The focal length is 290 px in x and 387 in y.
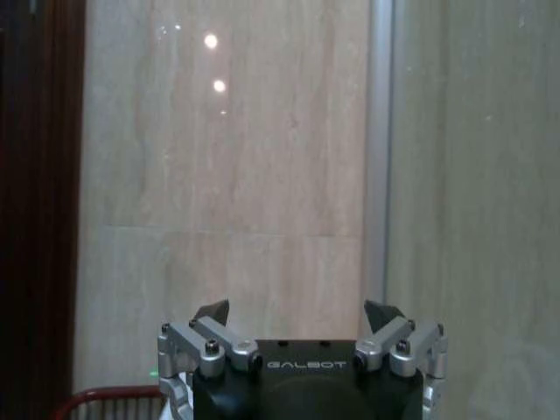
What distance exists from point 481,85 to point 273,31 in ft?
1.48

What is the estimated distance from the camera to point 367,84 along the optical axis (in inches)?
21.78

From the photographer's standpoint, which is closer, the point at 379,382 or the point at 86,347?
the point at 379,382

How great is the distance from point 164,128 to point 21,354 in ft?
1.16

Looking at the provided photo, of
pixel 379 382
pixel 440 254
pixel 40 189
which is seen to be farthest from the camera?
pixel 440 254

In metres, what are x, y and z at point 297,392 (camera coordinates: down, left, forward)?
(0.054, -0.005, 0.114)

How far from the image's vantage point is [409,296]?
57.0cm

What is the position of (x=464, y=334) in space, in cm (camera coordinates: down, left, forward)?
(19.0, -37.3, 58.9)

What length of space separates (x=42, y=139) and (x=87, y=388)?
0.31 meters

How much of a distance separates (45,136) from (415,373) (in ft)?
1.83

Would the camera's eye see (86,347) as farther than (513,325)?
No

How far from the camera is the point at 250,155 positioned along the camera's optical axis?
0.51 metres

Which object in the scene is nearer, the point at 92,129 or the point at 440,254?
the point at 92,129

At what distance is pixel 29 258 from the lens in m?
0.47

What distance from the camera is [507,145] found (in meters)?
0.61

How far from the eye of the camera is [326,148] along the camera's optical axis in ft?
1.78

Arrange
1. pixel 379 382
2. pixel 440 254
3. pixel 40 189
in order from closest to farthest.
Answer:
pixel 379 382, pixel 40 189, pixel 440 254

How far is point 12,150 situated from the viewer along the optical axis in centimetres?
53.0

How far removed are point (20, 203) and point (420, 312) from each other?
79.2 cm

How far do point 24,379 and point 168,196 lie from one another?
1.000 ft

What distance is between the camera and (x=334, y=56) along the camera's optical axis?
0.55 metres

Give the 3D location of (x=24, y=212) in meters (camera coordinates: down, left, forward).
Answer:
(-0.001, 0.490, 0.527)

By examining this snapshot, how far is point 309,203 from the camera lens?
0.53 m
